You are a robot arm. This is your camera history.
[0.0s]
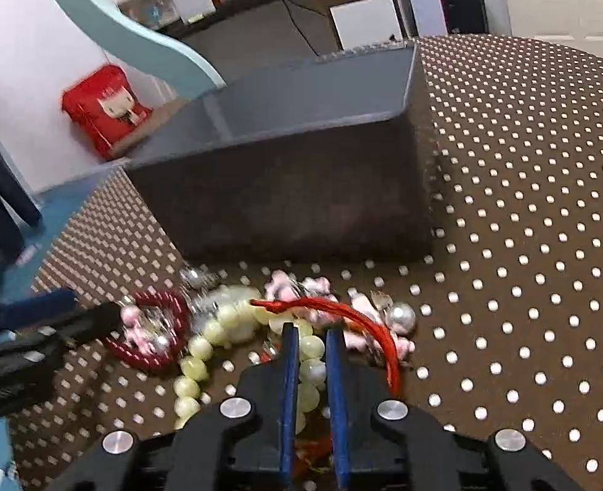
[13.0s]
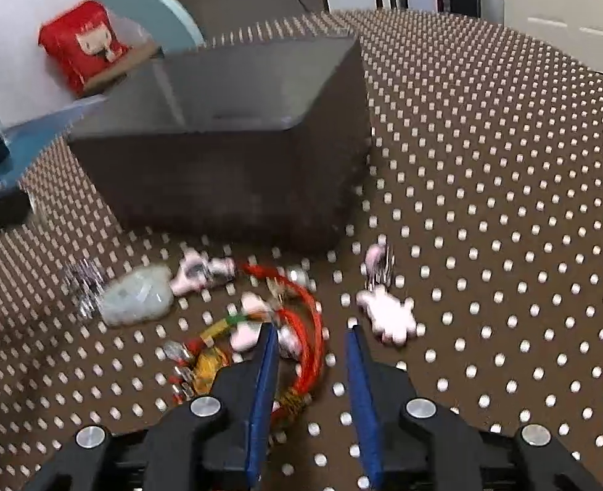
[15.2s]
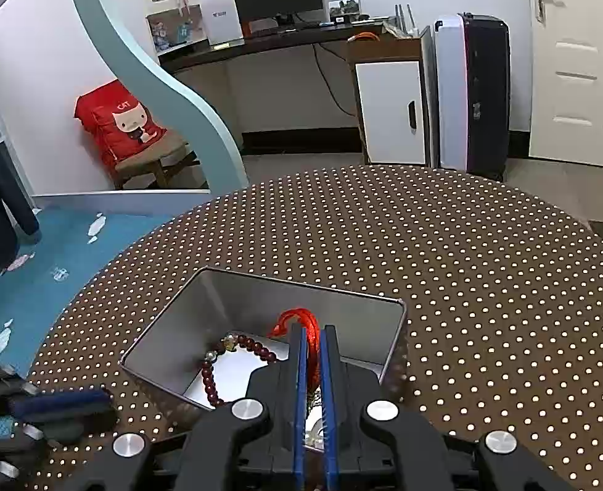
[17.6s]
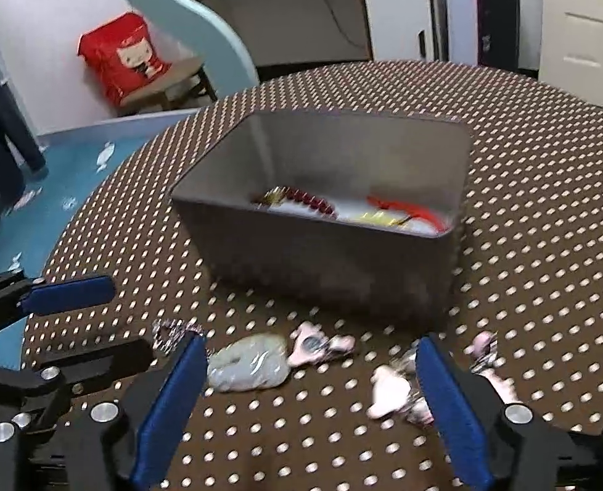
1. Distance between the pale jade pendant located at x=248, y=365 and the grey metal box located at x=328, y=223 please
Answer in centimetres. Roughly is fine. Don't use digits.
Eight centimetres
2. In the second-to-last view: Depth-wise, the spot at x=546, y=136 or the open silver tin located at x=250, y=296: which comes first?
The open silver tin located at x=250, y=296
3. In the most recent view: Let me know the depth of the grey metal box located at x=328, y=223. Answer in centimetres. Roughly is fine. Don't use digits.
Fifteen centimetres
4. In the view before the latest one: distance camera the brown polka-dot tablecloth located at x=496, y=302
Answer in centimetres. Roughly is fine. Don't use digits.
Twenty-seven centimetres
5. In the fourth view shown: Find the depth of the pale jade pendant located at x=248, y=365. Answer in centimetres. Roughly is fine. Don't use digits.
Eighteen centimetres
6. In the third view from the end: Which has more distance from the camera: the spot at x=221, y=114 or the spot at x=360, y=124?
The spot at x=360, y=124
